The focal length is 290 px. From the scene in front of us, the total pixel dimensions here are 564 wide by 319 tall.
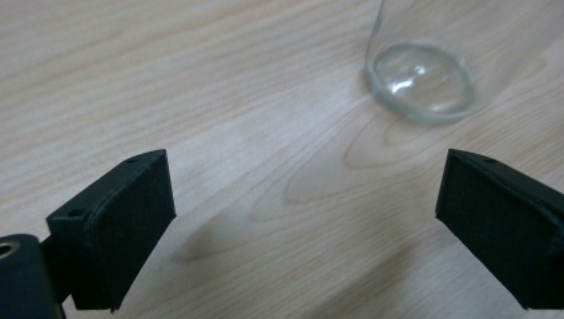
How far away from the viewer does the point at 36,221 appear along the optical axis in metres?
0.110

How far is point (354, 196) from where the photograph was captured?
0.116m

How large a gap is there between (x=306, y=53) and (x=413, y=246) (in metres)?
0.106

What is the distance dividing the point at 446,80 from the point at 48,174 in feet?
0.617

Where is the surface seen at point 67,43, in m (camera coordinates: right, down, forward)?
(-0.117, -0.063, 0.155)

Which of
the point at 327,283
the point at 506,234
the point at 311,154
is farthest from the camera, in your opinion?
the point at 311,154

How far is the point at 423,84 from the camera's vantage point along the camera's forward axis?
5.68 inches

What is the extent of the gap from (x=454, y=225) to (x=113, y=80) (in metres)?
0.160

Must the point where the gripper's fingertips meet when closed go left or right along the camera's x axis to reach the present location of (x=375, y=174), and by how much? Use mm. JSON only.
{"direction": "right", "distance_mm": 29}

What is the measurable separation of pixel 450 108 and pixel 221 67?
0.114 m

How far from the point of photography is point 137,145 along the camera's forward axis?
0.413 feet

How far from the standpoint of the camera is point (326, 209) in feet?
0.372

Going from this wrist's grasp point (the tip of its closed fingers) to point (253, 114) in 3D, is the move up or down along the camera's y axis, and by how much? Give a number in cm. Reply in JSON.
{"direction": "up", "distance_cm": 2.3}

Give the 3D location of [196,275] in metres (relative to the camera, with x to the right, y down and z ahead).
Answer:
(-0.030, 0.041, 0.102)

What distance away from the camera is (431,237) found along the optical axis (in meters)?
0.109

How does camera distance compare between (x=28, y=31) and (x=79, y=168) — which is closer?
(x=79, y=168)

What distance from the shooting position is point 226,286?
100mm

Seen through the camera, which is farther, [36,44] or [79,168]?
[36,44]

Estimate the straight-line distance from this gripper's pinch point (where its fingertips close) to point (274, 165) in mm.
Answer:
17

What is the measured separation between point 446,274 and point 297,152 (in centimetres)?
7.2

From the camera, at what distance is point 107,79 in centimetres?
14.4

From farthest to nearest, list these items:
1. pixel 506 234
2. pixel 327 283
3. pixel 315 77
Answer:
pixel 315 77 → pixel 327 283 → pixel 506 234

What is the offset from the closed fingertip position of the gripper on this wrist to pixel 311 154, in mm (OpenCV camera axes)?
(3, -4, 13)

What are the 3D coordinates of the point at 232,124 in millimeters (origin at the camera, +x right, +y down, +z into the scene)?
(-23, -16, 132)

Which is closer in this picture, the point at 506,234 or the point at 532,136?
the point at 506,234

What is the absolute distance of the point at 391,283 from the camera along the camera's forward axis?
0.101 m
